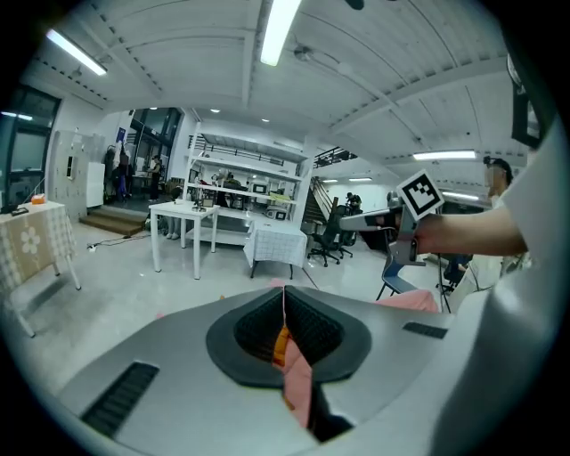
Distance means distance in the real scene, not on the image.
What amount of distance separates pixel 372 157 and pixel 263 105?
3116 millimetres

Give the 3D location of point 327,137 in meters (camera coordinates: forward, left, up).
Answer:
(2.655, -1.023, 1.954)

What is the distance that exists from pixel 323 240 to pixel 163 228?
2.98 meters

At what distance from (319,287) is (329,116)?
10.114 feet

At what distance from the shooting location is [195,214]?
1.14 metres

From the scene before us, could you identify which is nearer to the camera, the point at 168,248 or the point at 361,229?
the point at 361,229

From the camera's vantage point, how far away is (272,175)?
7.611 ft

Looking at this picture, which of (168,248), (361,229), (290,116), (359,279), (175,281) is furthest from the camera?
(290,116)

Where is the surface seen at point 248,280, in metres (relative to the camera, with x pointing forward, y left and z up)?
(1.532, 0.405, -0.691)

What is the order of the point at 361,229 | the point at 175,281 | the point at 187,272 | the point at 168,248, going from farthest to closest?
the point at 168,248
the point at 187,272
the point at 175,281
the point at 361,229

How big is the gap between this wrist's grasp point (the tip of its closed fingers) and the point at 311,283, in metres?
1.82

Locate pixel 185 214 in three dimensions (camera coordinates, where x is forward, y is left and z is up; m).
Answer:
(1.100, 0.907, 0.087)

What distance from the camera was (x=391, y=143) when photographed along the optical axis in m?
2.35

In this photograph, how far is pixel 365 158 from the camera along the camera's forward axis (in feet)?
10.09

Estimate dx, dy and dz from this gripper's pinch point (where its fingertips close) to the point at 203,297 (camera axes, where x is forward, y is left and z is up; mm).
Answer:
(965, 759, -660)

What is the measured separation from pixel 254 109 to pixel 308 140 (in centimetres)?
128.6

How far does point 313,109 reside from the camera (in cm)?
210.1

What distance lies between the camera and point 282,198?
2195mm

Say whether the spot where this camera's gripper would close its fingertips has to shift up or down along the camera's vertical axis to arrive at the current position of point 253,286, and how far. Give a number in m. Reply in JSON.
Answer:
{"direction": "down", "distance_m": 0.671}

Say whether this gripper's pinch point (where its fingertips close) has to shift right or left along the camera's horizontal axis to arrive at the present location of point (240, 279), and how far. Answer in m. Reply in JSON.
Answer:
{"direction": "left", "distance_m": 0.507}

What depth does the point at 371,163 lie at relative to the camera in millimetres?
3269

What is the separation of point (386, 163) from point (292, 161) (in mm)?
2939

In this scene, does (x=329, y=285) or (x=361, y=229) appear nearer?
(x=361, y=229)

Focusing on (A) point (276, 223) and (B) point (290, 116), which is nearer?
(A) point (276, 223)

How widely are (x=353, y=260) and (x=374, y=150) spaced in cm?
298.8

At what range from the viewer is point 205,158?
66.40 inches

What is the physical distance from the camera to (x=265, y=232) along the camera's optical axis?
1.46m
